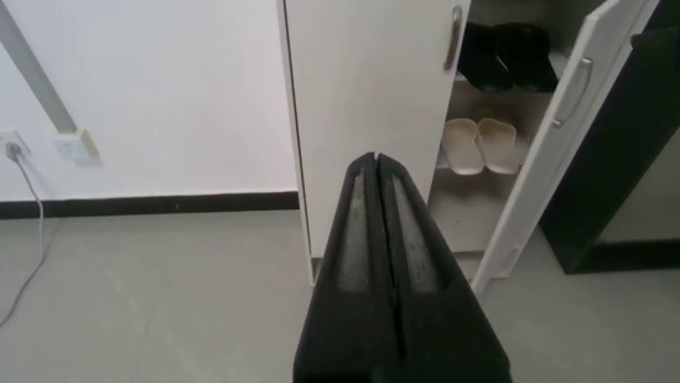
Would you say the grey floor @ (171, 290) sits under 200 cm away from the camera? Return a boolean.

true

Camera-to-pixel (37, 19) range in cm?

88.5

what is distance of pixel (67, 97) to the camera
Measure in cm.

102.3

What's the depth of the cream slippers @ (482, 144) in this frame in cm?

97.5

